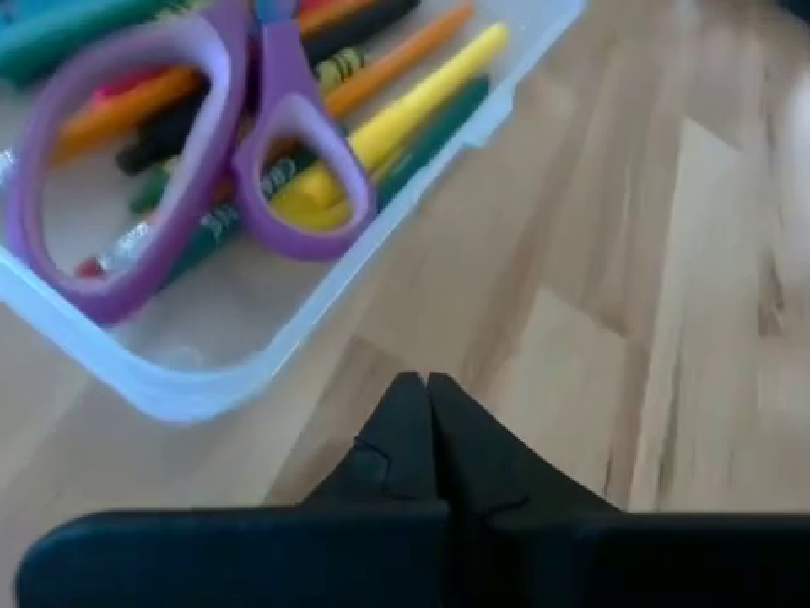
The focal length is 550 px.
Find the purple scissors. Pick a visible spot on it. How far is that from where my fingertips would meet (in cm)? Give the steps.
Where the fingertips would meet: pixel (433, 404), depth ≈ 11.0 cm
Purple scissors: pixel (201, 41), depth ≈ 14.1 cm
Ahead = object depth - fingertip depth = 14.1 - 11.0 = 3.1 cm
Right of the fingertips ≈ -5.7 cm
Down from the fingertips ≈ -8.8 cm
Distance = sqrt(ahead^2 + right^2 + down^2) = sqrt(3.1^2 + (-5.7)^2 + (-8.8)^2) = 10.9 cm
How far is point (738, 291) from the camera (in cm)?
22.0
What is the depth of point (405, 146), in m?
0.173
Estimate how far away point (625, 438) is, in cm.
16.3
